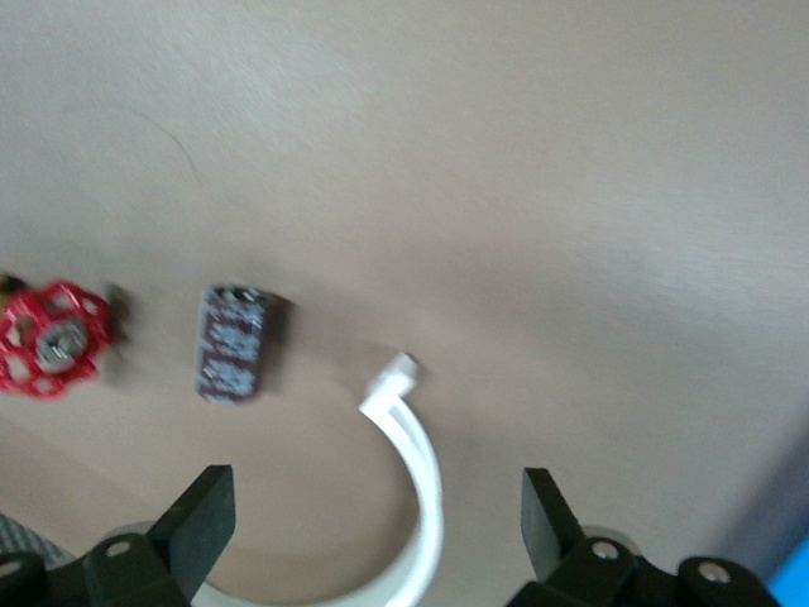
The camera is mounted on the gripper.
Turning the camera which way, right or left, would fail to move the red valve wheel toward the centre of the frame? Right.
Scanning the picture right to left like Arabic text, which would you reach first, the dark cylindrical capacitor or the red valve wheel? The dark cylindrical capacitor.
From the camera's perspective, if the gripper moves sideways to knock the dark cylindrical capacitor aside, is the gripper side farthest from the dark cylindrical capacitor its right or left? Right.
